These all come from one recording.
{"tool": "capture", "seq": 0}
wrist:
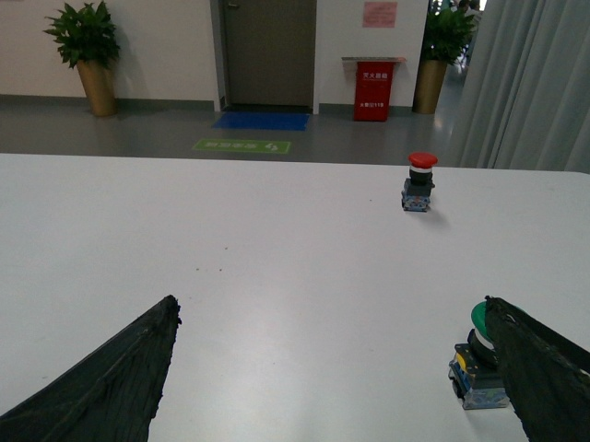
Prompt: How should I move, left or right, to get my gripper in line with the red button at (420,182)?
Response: Right

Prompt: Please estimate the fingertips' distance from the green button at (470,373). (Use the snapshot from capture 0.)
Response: Around 18.2 cm

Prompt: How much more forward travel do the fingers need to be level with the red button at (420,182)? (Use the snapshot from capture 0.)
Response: Around 37.0 cm

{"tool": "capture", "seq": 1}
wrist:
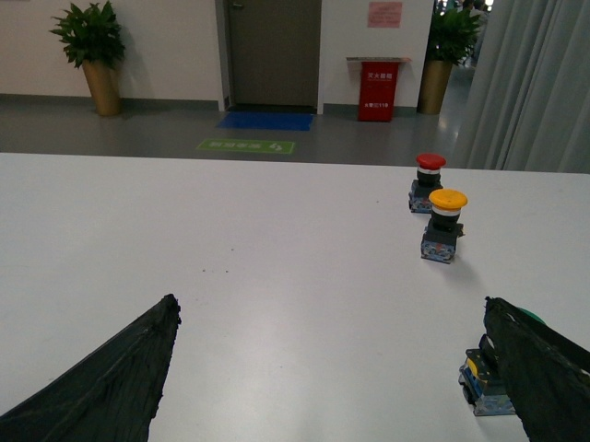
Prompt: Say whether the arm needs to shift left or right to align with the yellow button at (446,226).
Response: Right

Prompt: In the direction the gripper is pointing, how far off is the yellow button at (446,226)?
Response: Around 25.2 cm

